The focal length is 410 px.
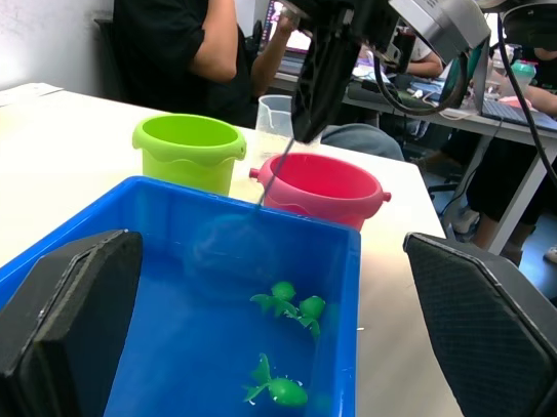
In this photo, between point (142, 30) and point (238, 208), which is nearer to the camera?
point (238, 208)

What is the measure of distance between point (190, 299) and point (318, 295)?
9.7 cm

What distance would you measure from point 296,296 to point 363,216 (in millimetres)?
85

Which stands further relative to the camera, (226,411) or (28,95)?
(28,95)

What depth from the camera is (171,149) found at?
348 mm

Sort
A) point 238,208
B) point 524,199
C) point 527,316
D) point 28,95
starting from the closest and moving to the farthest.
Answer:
point 527,316
point 238,208
point 28,95
point 524,199

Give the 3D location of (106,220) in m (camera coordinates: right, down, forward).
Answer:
(-0.121, 0.009, 0.277)

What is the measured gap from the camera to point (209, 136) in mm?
450

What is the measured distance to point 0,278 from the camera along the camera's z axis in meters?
0.19

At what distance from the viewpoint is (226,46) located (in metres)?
0.89

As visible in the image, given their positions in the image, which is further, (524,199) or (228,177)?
(524,199)

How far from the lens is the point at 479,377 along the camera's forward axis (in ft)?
0.22

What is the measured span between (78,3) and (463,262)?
38.76 inches

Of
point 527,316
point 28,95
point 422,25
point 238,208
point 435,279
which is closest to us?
point 527,316

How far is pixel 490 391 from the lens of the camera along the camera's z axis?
0.07m

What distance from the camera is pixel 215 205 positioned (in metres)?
0.31

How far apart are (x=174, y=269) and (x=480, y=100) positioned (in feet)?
3.06

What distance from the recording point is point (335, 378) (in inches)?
7.11

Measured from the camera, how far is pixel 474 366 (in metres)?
0.07

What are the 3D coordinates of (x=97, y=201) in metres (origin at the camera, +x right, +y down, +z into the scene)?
(-0.126, -0.005, 0.274)

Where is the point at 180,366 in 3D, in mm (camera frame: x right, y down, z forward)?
(-60, 95, 236)

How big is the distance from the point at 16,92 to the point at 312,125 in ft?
2.18

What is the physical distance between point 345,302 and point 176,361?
0.11 meters
